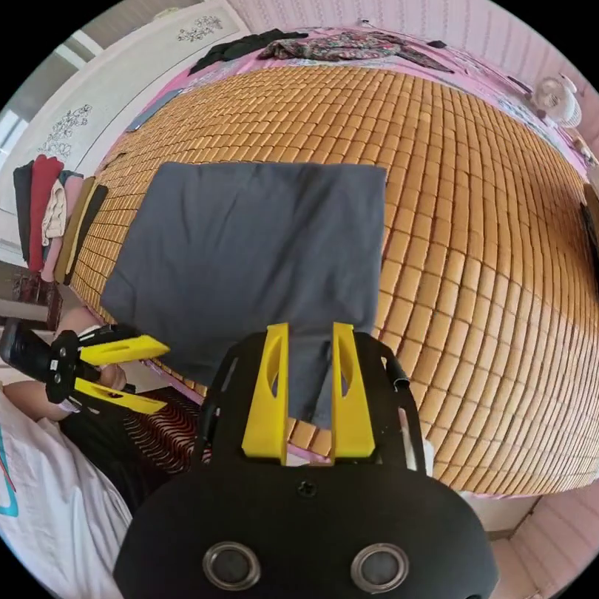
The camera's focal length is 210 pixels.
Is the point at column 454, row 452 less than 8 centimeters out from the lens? no
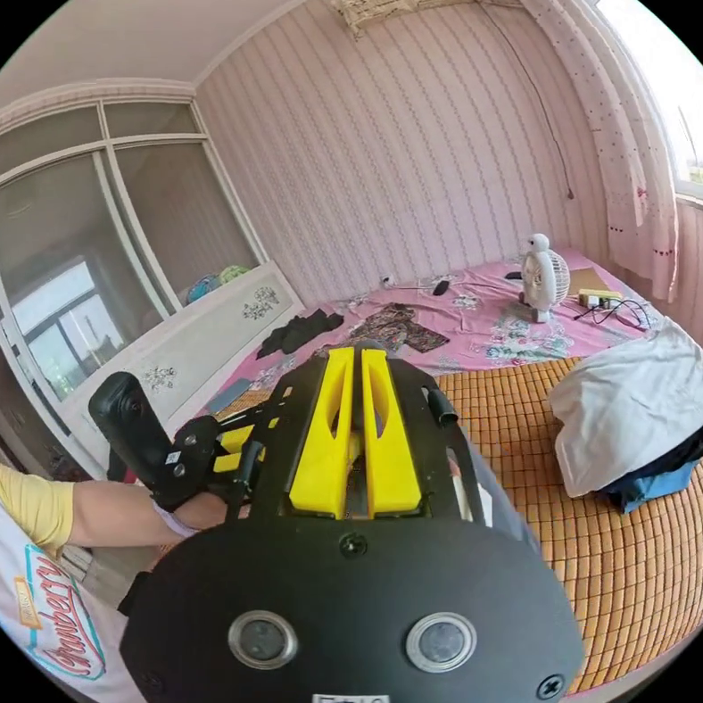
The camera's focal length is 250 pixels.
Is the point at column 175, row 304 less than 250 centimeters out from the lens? yes
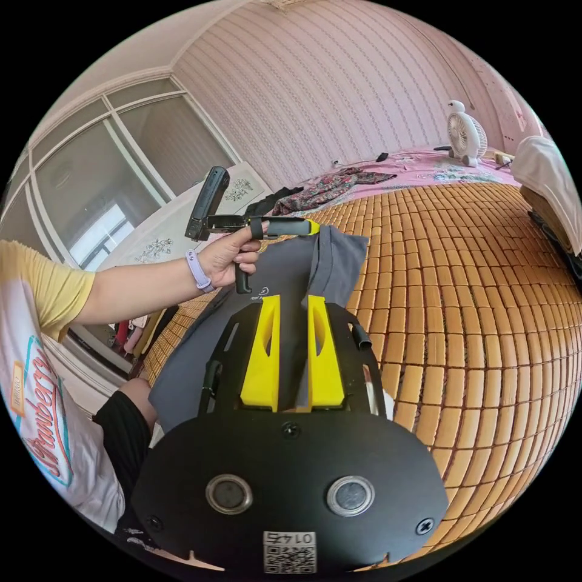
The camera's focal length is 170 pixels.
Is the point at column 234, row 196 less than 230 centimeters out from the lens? yes
